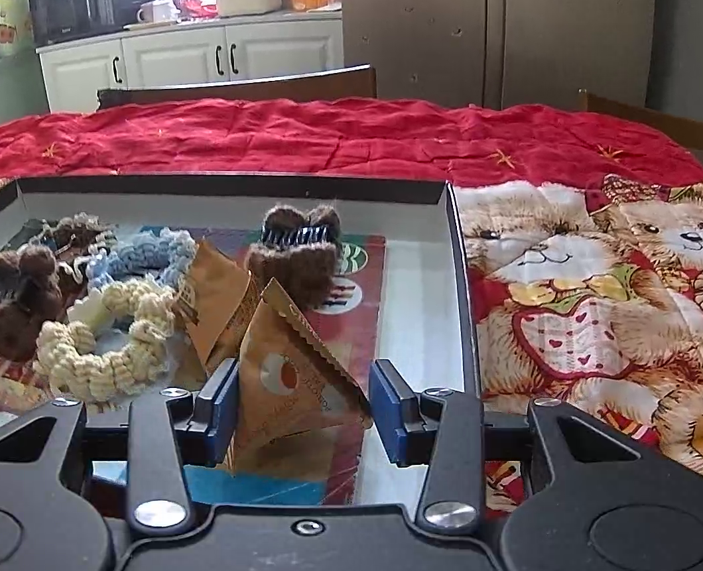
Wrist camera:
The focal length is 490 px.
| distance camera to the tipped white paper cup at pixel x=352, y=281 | not in frame |
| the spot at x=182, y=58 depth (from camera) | 1626 mm |
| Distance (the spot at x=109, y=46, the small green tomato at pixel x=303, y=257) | no small green tomato in this image |
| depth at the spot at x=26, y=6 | 1609 mm |
